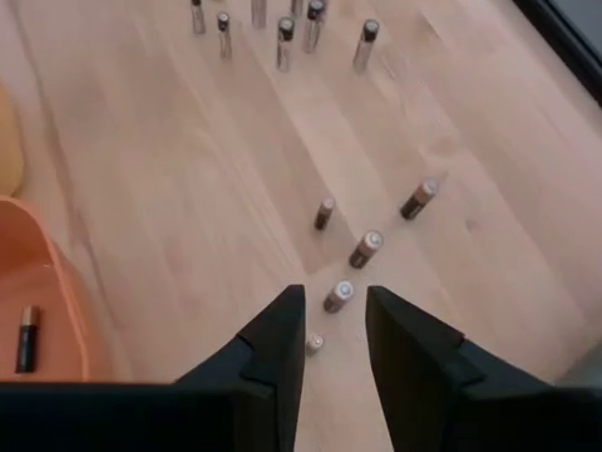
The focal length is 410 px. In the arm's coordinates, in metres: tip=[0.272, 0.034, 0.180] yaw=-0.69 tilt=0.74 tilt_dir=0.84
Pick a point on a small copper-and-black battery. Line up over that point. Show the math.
Small copper-and-black battery: at (28, 330)
Spot straight below the gripper: (304, 358)
Gap right in the image ≈ -0.179 m
Gap up in the image ≈ 0.013 m
Image right, in the arm's axes = (cos(yaw), sin(yaw)) = (cos(-0.69), sin(-0.69)) = (0.771, -0.637)
Image up, in the arm's axes = (-sin(yaw), cos(yaw)) = (0.637, 0.771)
Move = gap right × image right + gap up × image up = -0.179 × (0.771, -0.637) + 0.013 × (0.637, 0.771) = (-0.130, 0.124) m
Target = tip + move = (0.272, 0.034) + (-0.130, 0.124) = (0.142, 0.158) m
Distance to move = √((-0.130)² + 0.124²) = 0.180 m
Lined up to begin with (within 0.02 m)? 0.180 ≥ 0.02, so no
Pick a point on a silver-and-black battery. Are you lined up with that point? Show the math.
Silver-and-black battery: at (370, 29)
Spot straight below the gripper: (304, 358)
Gap right in the image ≈ 0.052 m
Gap up in the image ≈ 0.257 m
Image right, in the arm's axes = (cos(yaw), sin(yaw)) = (cos(-0.69), sin(-0.69)) = (0.771, -0.637)
Image up, in the arm's axes = (-sin(yaw), cos(yaw)) = (0.637, 0.771)
Move = gap right × image right + gap up × image up = 0.052 × (0.771, -0.637) + 0.257 × (0.637, 0.771) = (0.204, 0.165) m
Target = tip + move = (0.272, 0.034) + (0.204, 0.165) = (0.476, 0.199) m
Distance to move = √(0.204² + 0.165²) = 0.262 m
Lined up (within 0.02 m)? 0.262 ≥ 0.02, so no
